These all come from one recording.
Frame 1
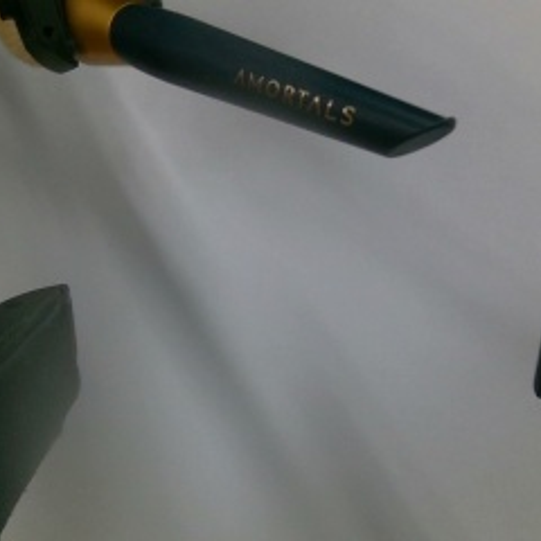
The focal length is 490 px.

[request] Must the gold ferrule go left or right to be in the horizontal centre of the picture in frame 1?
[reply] Right.
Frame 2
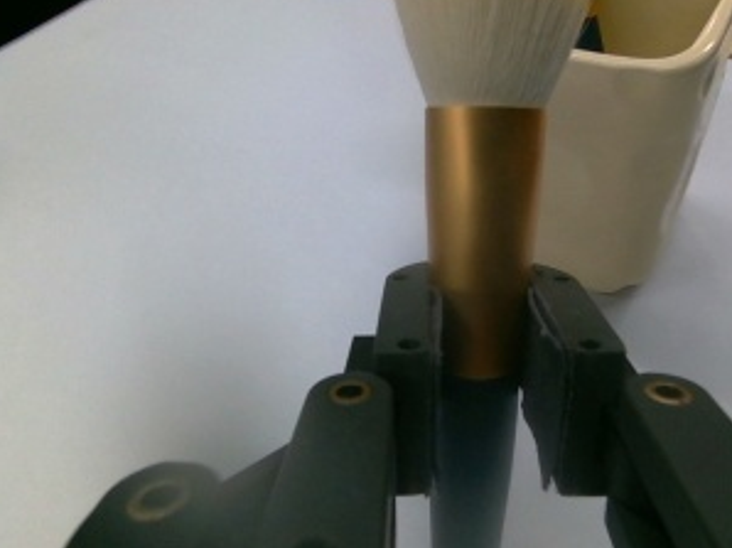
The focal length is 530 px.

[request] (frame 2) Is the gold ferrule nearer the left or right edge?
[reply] Right.
